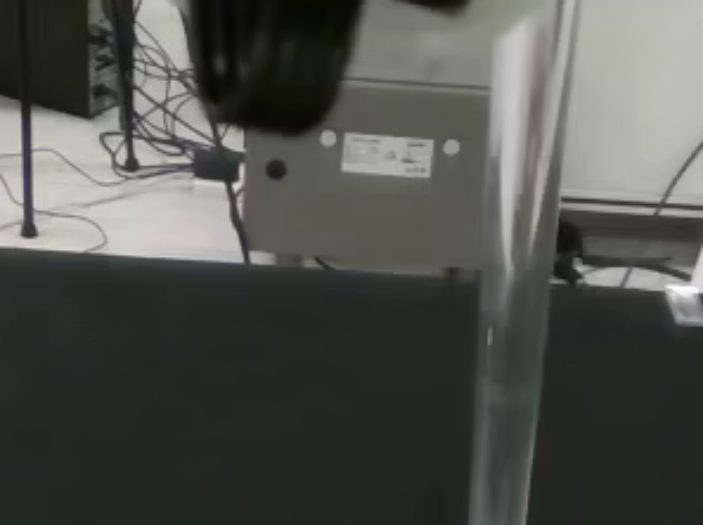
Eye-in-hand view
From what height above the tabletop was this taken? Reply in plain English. It's 14.6 in up.
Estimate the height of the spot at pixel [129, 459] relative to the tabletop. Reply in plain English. Its height is 0.0 in.
